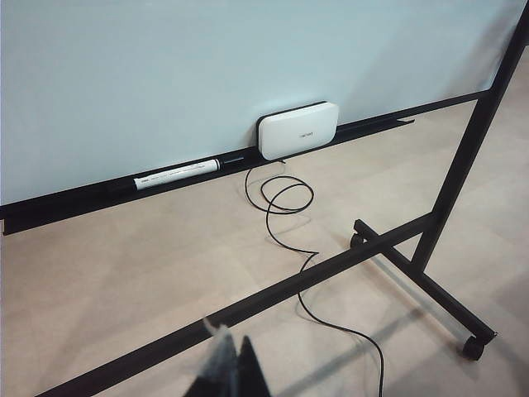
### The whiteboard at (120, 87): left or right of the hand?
left

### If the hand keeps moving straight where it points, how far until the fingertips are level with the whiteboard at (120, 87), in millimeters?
334

